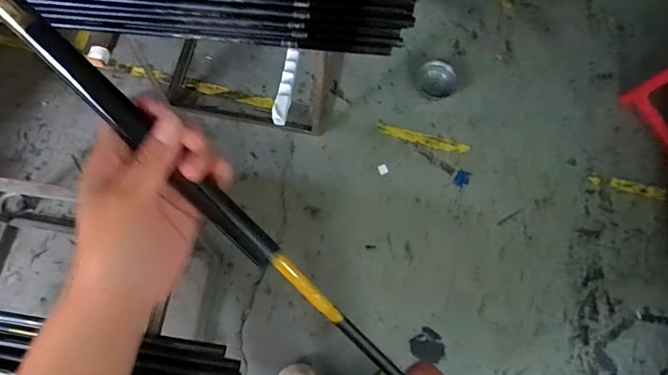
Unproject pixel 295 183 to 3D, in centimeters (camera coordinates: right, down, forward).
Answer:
(-12.2, -1.1, 138.0)

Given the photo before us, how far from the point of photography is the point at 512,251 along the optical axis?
1.333 m

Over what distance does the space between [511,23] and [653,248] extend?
0.881m

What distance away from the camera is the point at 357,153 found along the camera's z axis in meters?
1.412

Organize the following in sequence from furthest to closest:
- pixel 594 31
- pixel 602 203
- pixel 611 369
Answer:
pixel 594 31, pixel 602 203, pixel 611 369

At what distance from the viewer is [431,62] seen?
1.472m

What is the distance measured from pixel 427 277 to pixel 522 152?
539mm

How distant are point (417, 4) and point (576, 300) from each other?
110.3 centimetres

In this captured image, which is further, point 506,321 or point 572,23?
point 572,23

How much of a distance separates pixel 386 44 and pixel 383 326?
2.564 feet

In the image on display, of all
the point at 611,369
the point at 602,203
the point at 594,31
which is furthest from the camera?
the point at 594,31

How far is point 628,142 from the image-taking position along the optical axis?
4.730 feet

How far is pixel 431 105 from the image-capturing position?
1.465 metres

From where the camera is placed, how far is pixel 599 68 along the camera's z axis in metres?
1.537

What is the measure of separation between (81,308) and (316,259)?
1071 mm

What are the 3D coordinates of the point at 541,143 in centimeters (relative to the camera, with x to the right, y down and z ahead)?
(66.7, -14.2, 147.4)

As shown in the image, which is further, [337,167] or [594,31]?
[594,31]

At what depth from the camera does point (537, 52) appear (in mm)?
1594

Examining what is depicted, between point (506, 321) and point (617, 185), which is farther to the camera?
point (617, 185)

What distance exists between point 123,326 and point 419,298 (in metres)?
1.091

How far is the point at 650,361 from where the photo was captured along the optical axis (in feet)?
4.060

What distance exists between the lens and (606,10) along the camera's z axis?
1.585 metres

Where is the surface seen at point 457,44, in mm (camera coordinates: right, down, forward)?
(420, -491, 1546)
